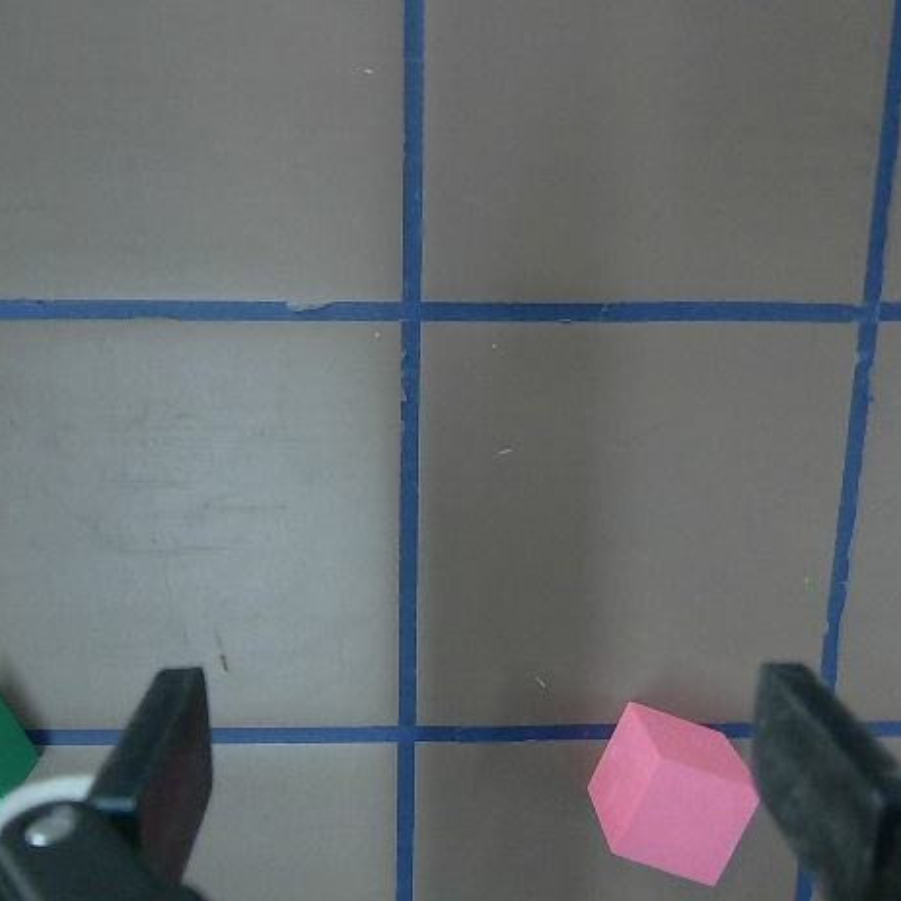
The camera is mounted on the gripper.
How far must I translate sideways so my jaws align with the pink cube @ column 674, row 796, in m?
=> For the pink cube @ column 674, row 796: 0.113 m to the right.
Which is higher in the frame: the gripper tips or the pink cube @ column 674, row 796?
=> In the frame, the gripper tips appear higher than the pink cube @ column 674, row 796.
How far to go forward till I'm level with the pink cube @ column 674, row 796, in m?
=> Approximately 0.267 m.
